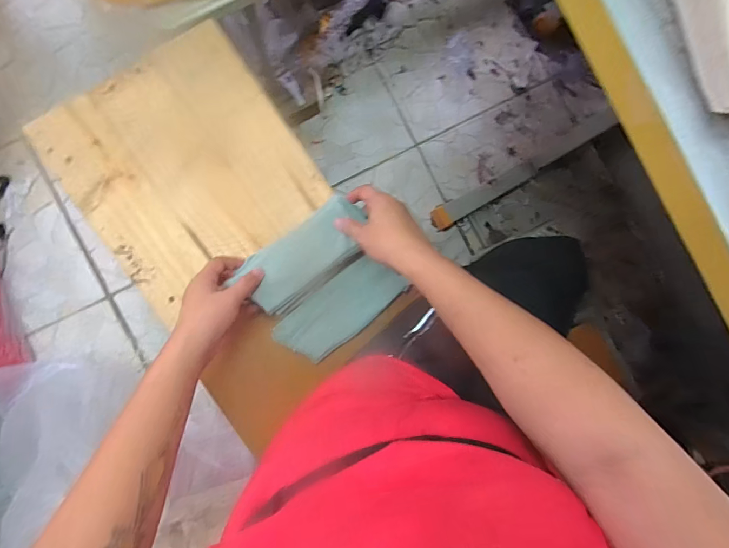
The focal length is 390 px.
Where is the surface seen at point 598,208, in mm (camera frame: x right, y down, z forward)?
(608, -171, 1013)

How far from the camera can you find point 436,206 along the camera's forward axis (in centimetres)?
101.0

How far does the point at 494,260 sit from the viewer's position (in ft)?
1.977

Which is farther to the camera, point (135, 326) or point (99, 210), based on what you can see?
point (135, 326)

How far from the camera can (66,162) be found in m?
0.528

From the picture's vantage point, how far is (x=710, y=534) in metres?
0.218

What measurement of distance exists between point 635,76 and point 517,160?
75.4cm

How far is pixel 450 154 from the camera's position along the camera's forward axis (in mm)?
1025

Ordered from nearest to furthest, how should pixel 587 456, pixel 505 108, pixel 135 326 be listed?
pixel 587 456, pixel 135 326, pixel 505 108

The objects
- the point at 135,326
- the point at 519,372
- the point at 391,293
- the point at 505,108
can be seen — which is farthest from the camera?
the point at 505,108

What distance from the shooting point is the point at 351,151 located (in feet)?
3.334

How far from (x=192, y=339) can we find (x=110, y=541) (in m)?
0.178

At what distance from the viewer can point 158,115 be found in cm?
54.2

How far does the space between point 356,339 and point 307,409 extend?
13.2cm

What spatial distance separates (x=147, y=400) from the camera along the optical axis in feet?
1.207

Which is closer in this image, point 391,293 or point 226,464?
point 391,293

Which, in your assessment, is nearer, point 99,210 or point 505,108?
point 99,210

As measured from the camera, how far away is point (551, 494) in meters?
0.276

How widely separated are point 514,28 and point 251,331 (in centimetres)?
105.5

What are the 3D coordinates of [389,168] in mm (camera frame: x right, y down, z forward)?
(67, -278, 1031)

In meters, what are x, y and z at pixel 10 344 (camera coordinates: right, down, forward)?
(-0.773, 0.154, 0.849)

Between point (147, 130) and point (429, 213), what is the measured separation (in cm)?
66.9

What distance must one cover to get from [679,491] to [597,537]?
0.191 ft
